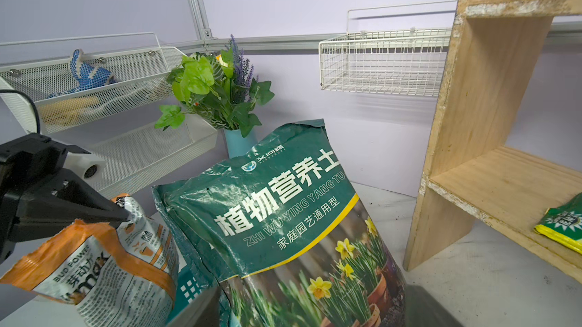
how much further forward from fingertips to the green-and-yellow foil fertilizer bag at (581, 227)
Measure in cm. Return JSON.
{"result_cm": 12.6}
Say whether the green-and-yellow foil fertilizer bag at (581, 227) is left of the gripper. Return JSON.
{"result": false}
